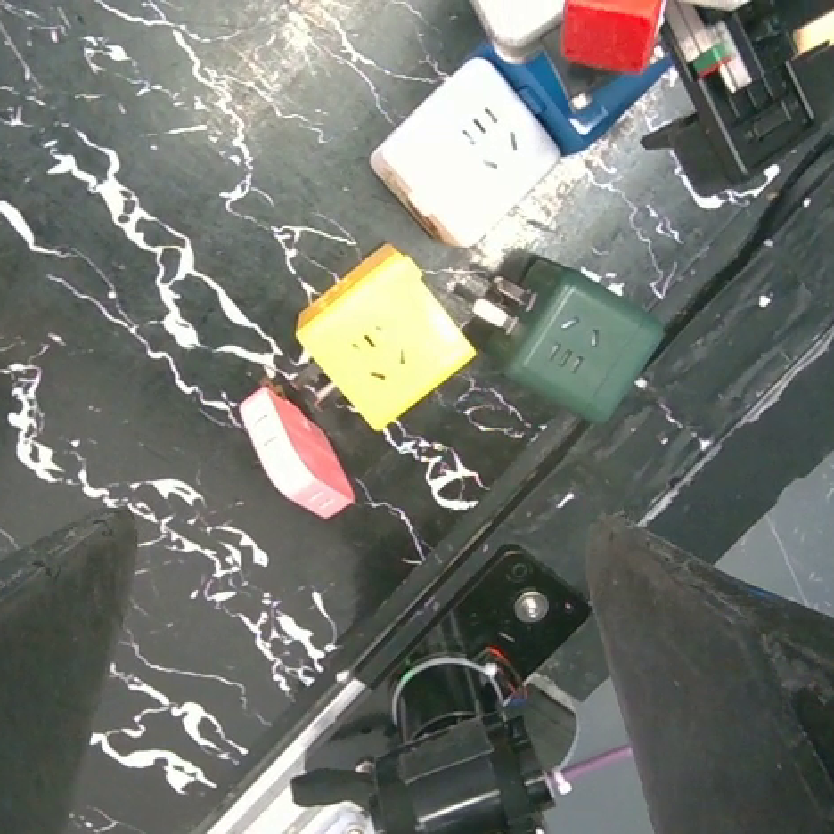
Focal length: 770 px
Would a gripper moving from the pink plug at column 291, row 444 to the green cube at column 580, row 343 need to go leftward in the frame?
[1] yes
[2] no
2

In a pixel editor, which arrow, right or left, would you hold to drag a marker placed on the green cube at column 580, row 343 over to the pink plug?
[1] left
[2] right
1

